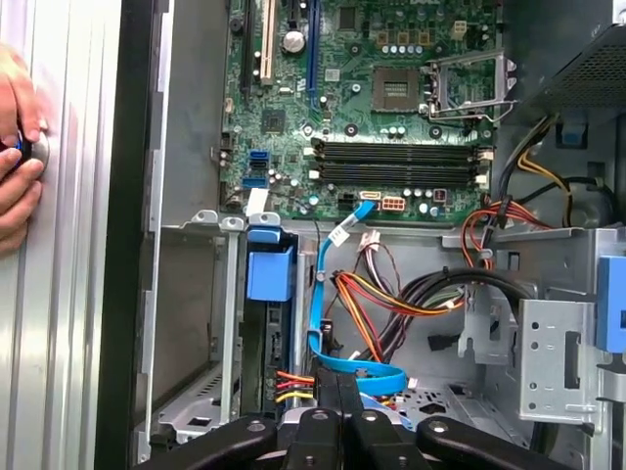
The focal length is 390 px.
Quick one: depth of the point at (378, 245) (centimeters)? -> approximately 34.1 cm
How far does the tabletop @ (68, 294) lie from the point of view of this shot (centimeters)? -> approximately 39.2 cm
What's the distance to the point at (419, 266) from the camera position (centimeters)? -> approximately 35.0 cm
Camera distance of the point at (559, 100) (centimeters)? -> approximately 29.0 cm
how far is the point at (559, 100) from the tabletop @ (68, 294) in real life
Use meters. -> approximately 0.477 m
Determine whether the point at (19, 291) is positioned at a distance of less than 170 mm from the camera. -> no
